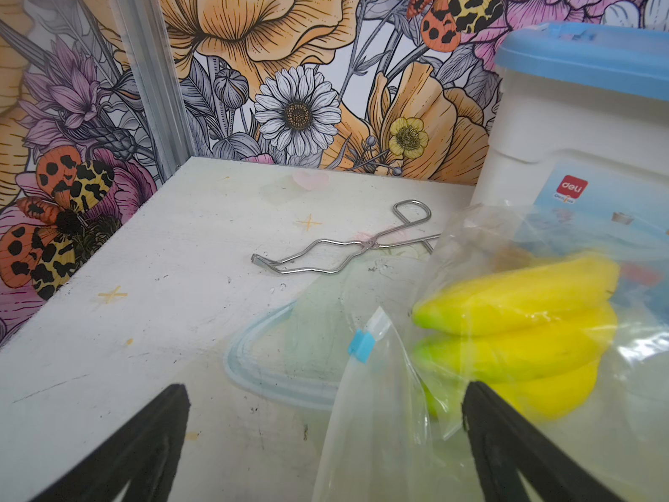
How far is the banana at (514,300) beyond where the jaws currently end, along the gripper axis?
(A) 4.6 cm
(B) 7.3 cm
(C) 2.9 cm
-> B
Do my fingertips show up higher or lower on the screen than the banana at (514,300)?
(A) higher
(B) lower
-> B
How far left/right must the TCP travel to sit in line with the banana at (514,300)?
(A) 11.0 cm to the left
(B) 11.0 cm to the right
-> B
